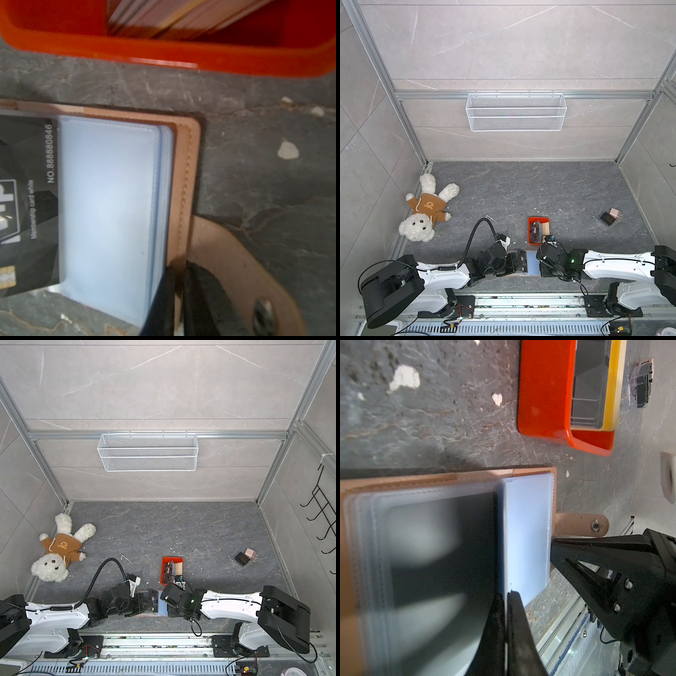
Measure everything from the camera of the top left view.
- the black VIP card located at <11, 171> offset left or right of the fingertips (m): left by 0.078
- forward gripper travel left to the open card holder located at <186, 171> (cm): 1.3
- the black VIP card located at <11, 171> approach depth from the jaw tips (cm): 1.9
